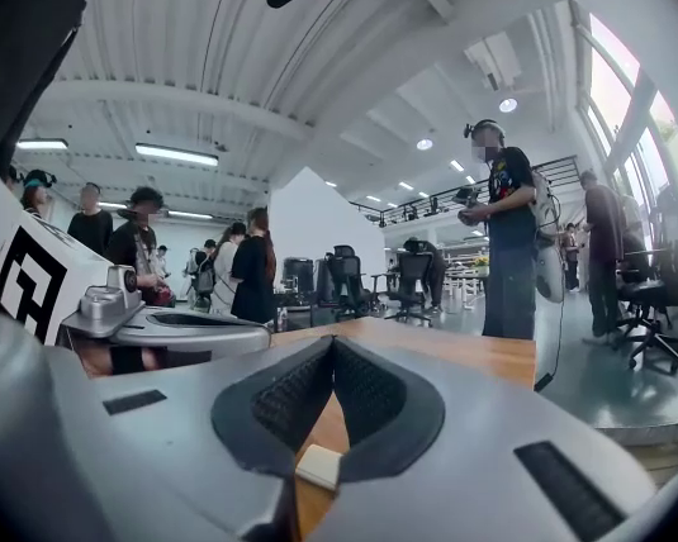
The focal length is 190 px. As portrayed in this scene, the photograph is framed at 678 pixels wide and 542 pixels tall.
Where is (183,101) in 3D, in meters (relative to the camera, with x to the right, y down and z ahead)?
(-1.604, -1.660, 1.145)

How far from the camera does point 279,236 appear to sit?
3.44m

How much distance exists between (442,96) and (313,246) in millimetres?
5147

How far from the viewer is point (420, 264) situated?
2.37 meters

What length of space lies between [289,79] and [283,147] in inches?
45.98

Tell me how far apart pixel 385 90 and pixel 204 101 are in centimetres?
182.4

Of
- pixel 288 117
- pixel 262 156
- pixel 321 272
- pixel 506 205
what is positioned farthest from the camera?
pixel 321 272

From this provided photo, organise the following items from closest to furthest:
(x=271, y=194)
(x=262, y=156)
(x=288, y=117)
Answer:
(x=288, y=117), (x=262, y=156), (x=271, y=194)

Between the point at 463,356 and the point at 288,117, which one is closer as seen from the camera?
the point at 463,356

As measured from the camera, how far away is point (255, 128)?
1.93 m

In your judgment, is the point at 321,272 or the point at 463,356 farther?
the point at 321,272

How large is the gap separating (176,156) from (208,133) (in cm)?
52.9

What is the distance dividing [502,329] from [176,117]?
3.72 metres

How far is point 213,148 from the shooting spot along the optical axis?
219.7cm

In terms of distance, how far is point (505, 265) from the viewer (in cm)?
90.6

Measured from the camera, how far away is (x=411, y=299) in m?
2.36

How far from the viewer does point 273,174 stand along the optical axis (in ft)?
10.07

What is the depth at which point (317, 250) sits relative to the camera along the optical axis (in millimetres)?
4101

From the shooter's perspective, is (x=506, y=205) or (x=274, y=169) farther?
(x=274, y=169)

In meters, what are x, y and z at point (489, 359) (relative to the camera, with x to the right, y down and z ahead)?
(0.530, 0.327, 0.560)

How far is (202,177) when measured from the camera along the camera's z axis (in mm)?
2850

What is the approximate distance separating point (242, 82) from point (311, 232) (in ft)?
9.75

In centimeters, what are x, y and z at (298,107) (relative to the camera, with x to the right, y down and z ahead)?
(-45.8, -182.7, 165.9)
